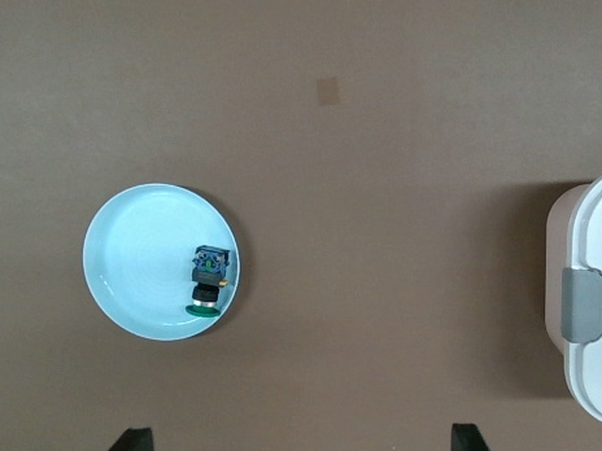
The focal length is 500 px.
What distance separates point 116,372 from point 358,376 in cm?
30.3

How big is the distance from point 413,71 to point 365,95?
59 millimetres

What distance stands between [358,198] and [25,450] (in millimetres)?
539

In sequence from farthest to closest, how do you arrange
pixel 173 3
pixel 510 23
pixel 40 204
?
pixel 40 204
pixel 173 3
pixel 510 23

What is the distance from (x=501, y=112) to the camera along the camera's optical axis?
0.550 metres

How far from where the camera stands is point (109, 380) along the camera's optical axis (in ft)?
2.097

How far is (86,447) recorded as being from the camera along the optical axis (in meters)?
0.652

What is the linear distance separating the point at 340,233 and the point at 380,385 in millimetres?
191

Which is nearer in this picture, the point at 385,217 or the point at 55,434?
the point at 385,217

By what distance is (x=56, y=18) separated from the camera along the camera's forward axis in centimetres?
60.3

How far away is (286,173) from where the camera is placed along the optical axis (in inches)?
23.10

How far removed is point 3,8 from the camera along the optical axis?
609 millimetres

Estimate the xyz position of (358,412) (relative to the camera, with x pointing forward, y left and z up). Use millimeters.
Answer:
(604, -71, -230)

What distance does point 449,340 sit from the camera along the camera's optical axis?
581mm

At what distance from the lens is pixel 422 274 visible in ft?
1.897

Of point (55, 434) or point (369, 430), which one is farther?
point (55, 434)

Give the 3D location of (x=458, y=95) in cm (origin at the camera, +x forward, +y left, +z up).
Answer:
(55.4, -17.6, 14.5)

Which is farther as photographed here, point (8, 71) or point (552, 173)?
point (8, 71)

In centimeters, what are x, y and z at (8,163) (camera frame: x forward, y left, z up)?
(62.7, 34.8, 7.3)

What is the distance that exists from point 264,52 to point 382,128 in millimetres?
158

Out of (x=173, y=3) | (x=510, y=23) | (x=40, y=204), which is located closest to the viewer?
(x=510, y=23)

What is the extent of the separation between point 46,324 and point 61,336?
24 mm

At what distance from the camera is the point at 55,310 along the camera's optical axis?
0.638 meters
